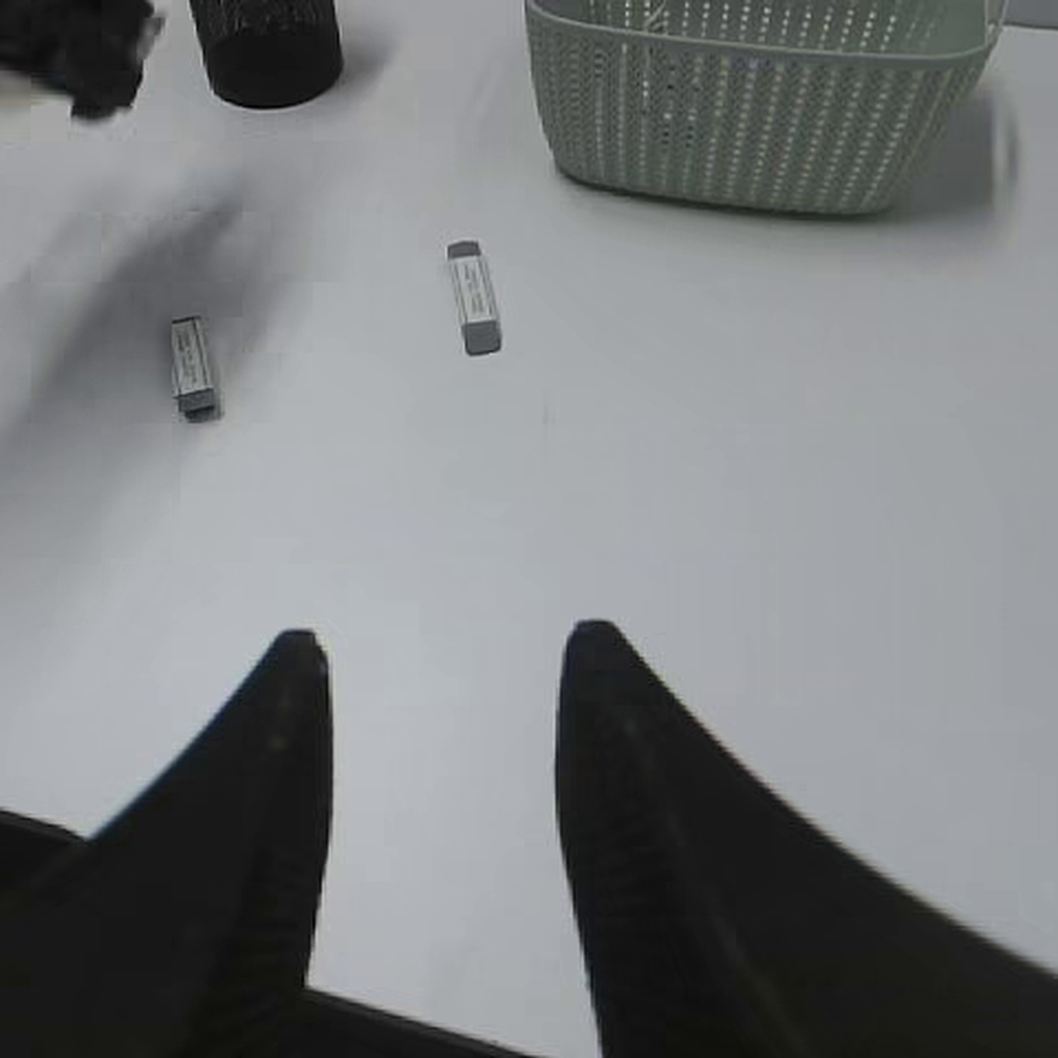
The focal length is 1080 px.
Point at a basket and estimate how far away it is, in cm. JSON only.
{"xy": [752, 115], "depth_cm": 45.3}
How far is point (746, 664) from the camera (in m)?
0.36
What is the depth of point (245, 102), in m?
0.57
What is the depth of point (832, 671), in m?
0.35
